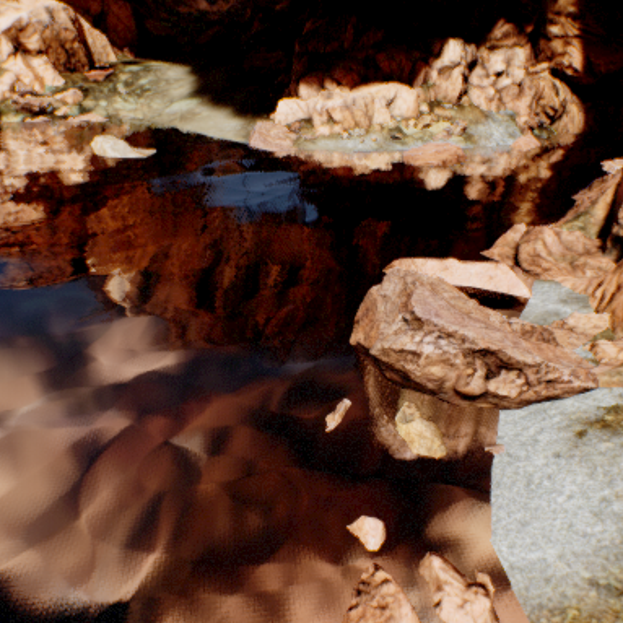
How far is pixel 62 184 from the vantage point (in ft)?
90.1

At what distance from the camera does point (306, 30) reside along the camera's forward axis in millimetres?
41951

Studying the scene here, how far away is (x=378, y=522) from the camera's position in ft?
28.6

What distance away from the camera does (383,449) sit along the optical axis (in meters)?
10.6

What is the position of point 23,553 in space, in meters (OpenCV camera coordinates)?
(-4.65, 3.95, 8.36)

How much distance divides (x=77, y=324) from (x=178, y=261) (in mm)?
5054

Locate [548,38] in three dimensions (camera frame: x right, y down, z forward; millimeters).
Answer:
(19166, -21841, 42621)

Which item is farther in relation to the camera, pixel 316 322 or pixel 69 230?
pixel 69 230

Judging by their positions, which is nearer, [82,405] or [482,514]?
[482,514]

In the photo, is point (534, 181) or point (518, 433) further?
point (534, 181)

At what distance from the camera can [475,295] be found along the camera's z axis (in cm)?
1691

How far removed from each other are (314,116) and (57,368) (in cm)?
3071

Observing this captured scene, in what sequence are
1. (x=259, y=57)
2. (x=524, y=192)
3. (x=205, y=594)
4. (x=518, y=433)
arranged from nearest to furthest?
(x=205, y=594) < (x=518, y=433) < (x=524, y=192) < (x=259, y=57)

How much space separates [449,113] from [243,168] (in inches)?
727

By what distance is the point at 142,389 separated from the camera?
39.9 feet

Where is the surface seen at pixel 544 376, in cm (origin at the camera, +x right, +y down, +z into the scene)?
(503, 142, 1103)

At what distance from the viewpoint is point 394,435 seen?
11.0 meters

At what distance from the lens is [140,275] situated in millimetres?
17831

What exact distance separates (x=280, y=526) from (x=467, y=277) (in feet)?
38.0

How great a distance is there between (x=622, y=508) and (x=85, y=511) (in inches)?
367

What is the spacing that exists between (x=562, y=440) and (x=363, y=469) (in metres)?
4.12

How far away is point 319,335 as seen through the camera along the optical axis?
573 inches

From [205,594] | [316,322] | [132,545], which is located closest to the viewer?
[205,594]
